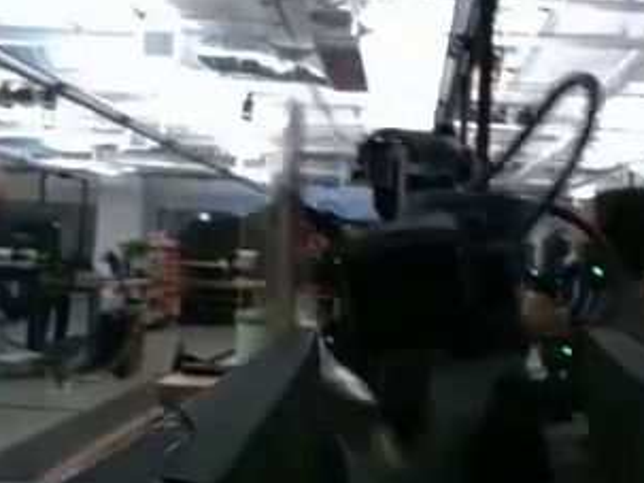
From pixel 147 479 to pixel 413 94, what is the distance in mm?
5340

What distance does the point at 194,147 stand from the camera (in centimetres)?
569.2

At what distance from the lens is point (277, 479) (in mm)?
77

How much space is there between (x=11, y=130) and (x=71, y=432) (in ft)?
8.851

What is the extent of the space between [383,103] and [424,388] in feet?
17.192

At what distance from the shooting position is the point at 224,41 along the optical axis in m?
4.866

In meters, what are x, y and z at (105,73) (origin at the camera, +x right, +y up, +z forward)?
(-1.591, 1.251, 5.350)

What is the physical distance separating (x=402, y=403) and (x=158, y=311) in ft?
18.153

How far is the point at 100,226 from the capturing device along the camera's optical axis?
18.346 ft

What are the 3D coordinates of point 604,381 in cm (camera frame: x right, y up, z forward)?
(3.8, -1.9, 8.9)

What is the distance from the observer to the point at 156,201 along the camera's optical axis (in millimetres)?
5650

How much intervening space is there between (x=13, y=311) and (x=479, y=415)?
5.841 meters

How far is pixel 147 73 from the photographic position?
5.480 meters

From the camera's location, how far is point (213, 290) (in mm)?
5602

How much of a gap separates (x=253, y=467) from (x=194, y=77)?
5806mm

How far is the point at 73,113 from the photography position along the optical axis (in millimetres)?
5623

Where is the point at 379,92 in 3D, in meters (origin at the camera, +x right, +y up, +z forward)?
(0.456, 1.149, 5.310)

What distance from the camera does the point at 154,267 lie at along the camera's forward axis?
560.5cm
